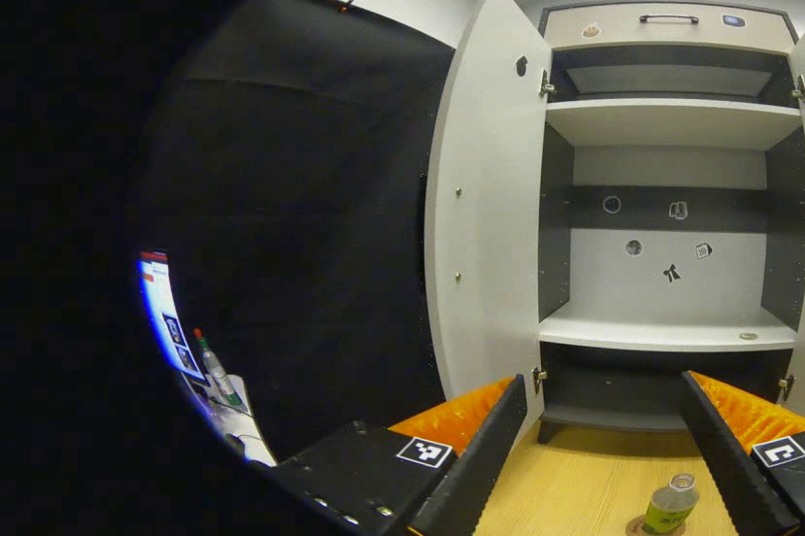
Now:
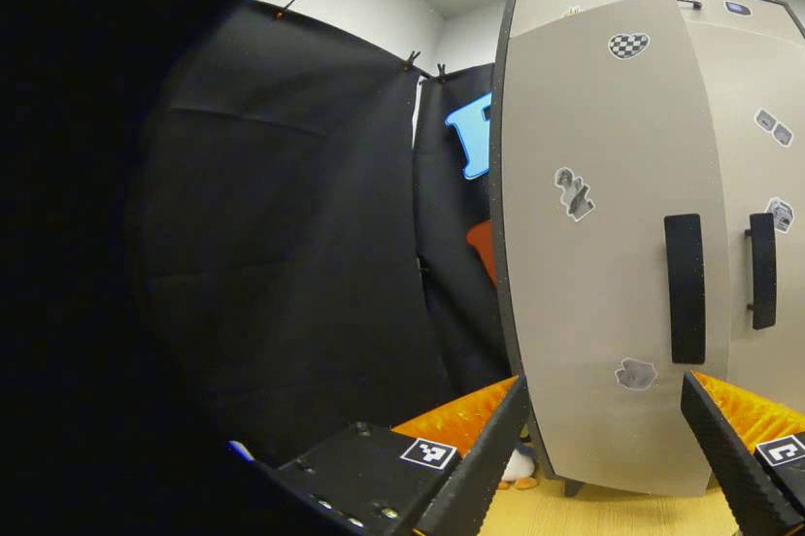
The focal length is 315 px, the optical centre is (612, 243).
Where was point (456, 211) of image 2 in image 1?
hidden
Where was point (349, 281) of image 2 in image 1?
[397, 236]
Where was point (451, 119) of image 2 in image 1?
hidden
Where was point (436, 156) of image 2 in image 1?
hidden
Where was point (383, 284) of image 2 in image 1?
hidden
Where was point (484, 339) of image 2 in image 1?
hidden
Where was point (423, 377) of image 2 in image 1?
hidden
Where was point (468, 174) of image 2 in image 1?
hidden
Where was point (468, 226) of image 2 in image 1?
hidden
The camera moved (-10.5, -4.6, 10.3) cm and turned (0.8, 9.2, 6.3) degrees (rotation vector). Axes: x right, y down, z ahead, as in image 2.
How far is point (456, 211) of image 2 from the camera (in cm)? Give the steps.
Match in image 1: hidden, so can't triangulate
Depth by eye ≈ 96.9 cm
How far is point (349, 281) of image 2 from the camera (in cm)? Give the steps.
Match in image 1: (397, 236)
Lens distortion: too large to triangulate
Depth by eye ≈ 60.7 cm
